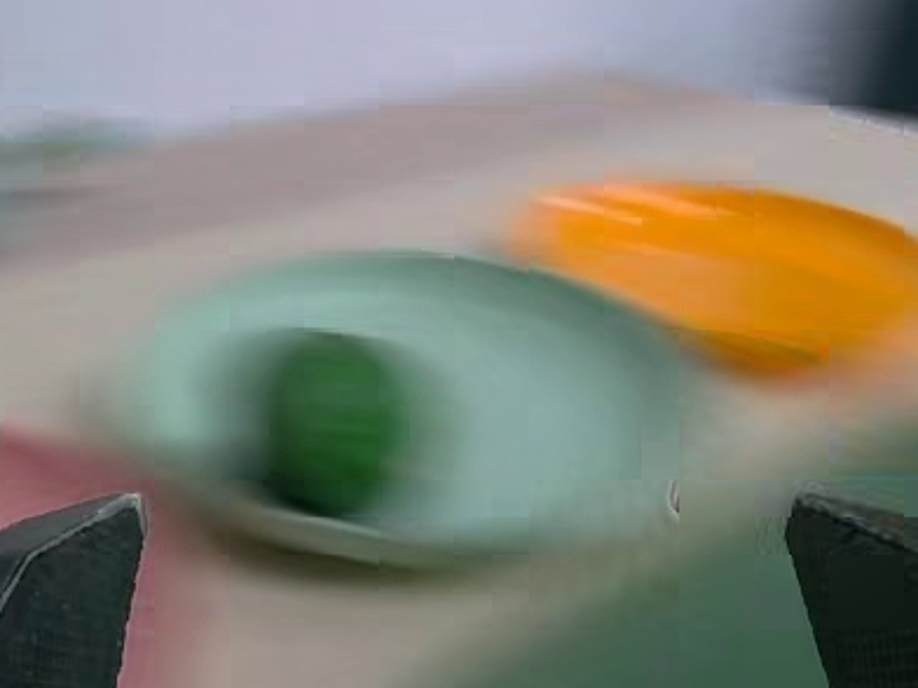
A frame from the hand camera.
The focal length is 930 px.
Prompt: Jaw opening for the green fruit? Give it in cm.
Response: approx. 3.8 cm

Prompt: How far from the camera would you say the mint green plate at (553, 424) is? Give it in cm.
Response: approx. 31.4 cm

